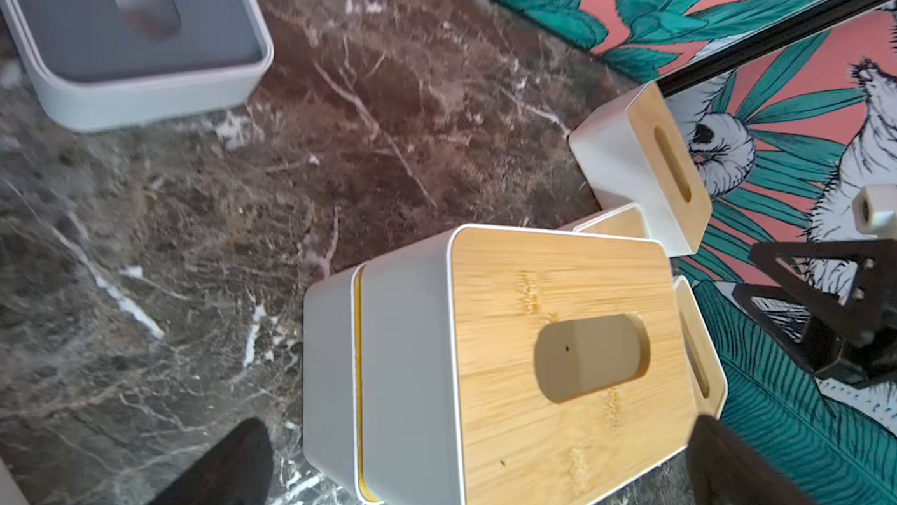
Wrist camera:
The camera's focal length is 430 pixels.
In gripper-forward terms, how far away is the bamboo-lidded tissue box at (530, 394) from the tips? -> around 7.9 cm
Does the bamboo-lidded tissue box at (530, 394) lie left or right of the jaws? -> right
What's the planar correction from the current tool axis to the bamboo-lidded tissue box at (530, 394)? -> right: 2.6 cm, down: 8.2 cm
